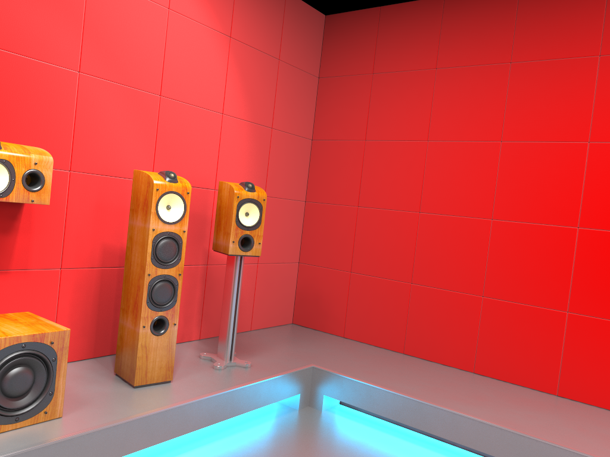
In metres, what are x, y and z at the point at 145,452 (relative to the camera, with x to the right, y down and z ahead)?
(-0.73, 1.03, 2.42)

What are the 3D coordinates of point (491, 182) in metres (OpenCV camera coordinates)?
(1.19, -0.29, 3.39)

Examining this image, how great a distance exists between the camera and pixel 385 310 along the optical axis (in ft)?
12.5

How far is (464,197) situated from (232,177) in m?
1.56

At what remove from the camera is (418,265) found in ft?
12.0

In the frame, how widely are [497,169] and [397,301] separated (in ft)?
3.70

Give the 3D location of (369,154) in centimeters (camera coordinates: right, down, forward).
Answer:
(48, -55, 393)

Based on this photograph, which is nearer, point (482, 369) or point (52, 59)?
point (52, 59)

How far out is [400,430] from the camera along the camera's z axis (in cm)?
299

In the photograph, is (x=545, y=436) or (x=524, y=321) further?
(x=524, y=321)

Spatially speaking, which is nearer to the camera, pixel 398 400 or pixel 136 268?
pixel 136 268

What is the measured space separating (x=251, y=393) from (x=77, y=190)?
1.38 m

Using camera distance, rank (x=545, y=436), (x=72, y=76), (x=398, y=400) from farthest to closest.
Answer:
(x=398, y=400) > (x=72, y=76) > (x=545, y=436)

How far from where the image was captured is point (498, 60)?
3393 mm

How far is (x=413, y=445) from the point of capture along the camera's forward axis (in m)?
2.80

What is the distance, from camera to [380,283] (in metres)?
3.84

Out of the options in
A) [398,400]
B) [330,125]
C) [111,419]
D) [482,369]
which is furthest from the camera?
[330,125]

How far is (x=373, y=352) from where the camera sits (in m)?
3.67

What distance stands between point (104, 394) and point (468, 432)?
1.76m

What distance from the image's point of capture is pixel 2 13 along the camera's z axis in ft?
7.70

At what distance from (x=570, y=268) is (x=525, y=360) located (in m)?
0.63

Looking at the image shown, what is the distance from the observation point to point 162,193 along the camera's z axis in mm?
2510

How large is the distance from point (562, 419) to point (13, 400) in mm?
2547
